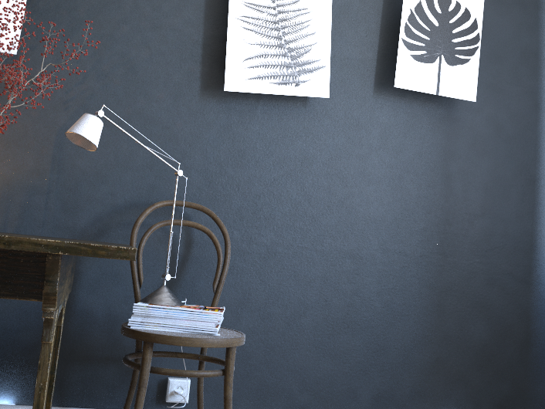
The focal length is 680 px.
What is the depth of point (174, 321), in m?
2.441
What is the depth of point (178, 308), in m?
2.446
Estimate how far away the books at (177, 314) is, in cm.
244.3
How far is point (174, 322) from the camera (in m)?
2.439
